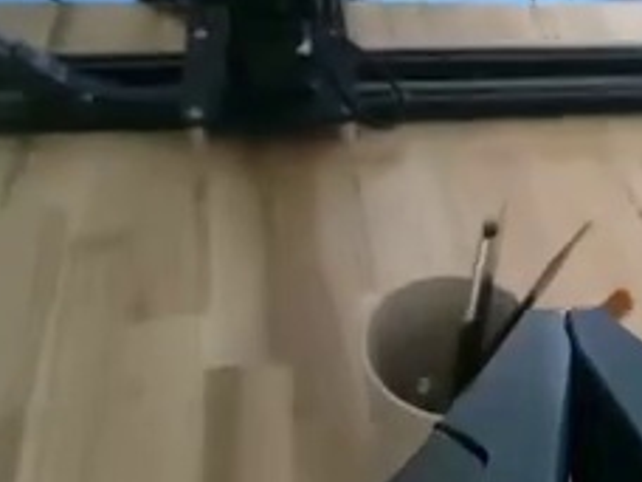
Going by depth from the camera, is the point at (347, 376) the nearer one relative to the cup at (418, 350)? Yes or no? no
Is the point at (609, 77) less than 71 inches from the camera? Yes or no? yes
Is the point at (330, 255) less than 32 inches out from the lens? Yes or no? yes
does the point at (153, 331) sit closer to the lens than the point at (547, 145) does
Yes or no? yes
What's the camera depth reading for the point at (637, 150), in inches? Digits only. 26.3
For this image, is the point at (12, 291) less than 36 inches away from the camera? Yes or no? yes
